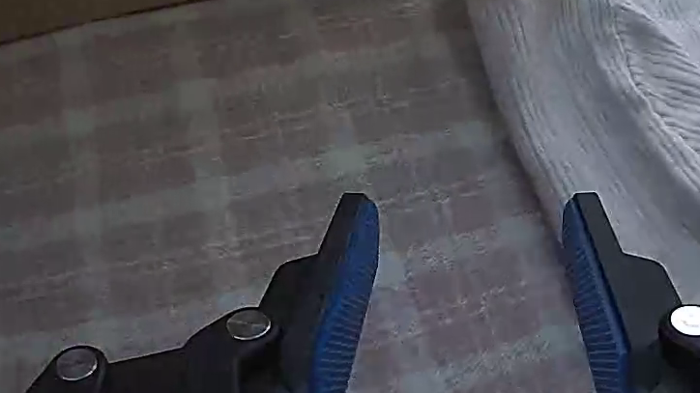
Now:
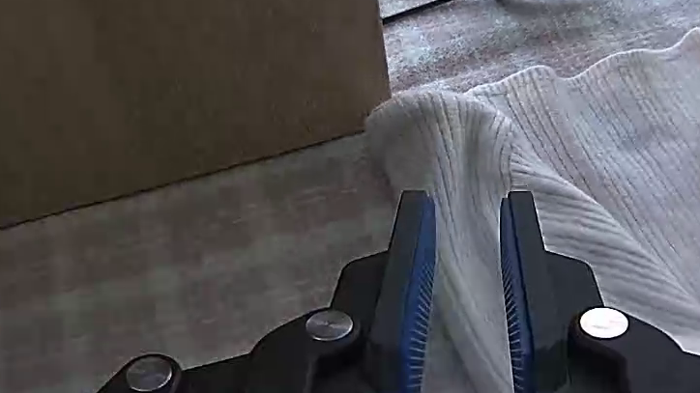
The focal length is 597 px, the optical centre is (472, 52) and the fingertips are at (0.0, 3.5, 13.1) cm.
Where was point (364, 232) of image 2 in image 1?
[420, 55]
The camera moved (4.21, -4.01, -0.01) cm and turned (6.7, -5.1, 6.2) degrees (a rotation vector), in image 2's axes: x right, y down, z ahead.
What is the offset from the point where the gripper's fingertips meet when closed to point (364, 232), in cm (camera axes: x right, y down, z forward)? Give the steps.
In image 1: (420, 55)
Lens distortion: small
With the camera's turn undone = (420, 55) rotated by (-6.7, 5.1, -6.2) degrees = (477, 128)
Disparity in x = 477 - 364 = 113 px
Pixels from centre = 477 - 472 = 5 px
Depth = (focal length * move right - pixels from centre * move ahead) / disparity = (597 * 4.21 - 5 * (-0.01)) / 113 = (2513.37 - (-0.05)) / 113 = 2513.42 / 113 = 22.2 cm
Right of the camera ≈ -4.2 cm
Down from the camera ≈ 7.0 cm
From the fingertips = (right, down, depth) - fingertips = (-4.2, 7.0, 22.2) - (0.0, 3.5, 13.1) = (-4.2, 3.5, 9.1) cm
Between the fingers? no
